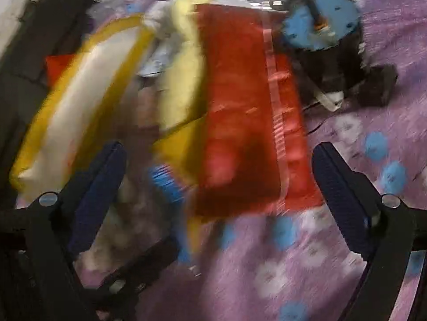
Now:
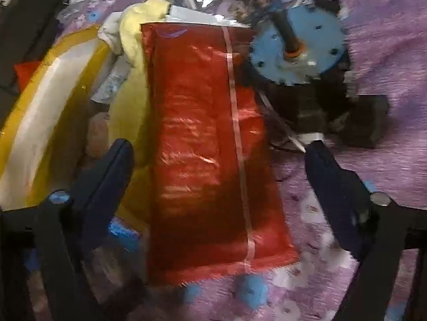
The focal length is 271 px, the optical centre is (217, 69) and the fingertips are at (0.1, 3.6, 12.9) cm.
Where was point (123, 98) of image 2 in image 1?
[174, 68]
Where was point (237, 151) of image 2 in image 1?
[274, 105]
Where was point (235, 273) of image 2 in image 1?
[268, 215]
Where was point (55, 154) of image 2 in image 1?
[100, 128]
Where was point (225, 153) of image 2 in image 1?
[264, 107]
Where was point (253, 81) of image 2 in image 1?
[288, 49]
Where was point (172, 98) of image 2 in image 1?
[222, 63]
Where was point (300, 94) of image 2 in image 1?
[324, 58]
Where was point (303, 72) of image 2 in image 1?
[326, 40]
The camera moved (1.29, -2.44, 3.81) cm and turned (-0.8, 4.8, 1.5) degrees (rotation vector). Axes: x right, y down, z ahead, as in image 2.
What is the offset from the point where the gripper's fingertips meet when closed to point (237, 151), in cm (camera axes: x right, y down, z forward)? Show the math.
In image 1: (274, 105)
Lens distortion: small
Corrected for the turn = (274, 105) rotated by (0.8, -4.8, -1.5) degrees = (251, 99)
Disparity in y = 99 - 151 = -52 px
Pixels from centre = 99 - 69 = 30 px
Depth = (focal length * move down - pixels from centre * move ahead) / disparity = (271 * (-2.44) - 30 * 3.81) / (-52) = (-661.24 - 114.3) / (-52) = -775.54 / (-52) = 14.9 cm
Right of the camera ≈ 1.1 cm
Down from the camera ≈ 4.7 cm
From the fingertips = (right, down, depth) - fingertips = (1.1, 4.7, 14.9) - (0.1, 3.6, 12.9) = (1.0, 1.1, 2.0) cm
If I closed now, would that point be between the fingertips? no
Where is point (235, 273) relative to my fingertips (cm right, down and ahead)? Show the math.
In image 1: (268, 215)
Lens distortion: too large to triangulate
Estimated depth ≈ 11.3 cm
Right of the camera ≈ 0.9 cm
Down from the camera ≈ 10.8 cm
From the fingertips = (right, down, depth) - fingertips = (0.9, 10.8, 11.3) - (0.1, 3.6, 12.9) = (0.8, 7.2, -1.6) cm
If I closed now, would that point be between the fingertips? no
